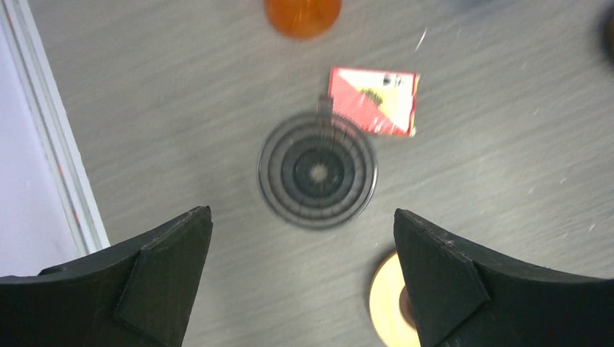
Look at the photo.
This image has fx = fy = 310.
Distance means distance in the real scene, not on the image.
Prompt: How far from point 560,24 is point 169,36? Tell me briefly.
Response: Roughly 44.5 cm in a straight line.

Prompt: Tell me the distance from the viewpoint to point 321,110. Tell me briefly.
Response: Depth: 34.3 cm.

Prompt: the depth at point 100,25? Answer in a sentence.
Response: That's 38.5 cm.

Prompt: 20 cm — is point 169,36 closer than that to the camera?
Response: nope

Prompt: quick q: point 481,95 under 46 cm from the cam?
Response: yep

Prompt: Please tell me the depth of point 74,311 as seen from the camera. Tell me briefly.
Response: Roughly 6.0 cm from the viewpoint.

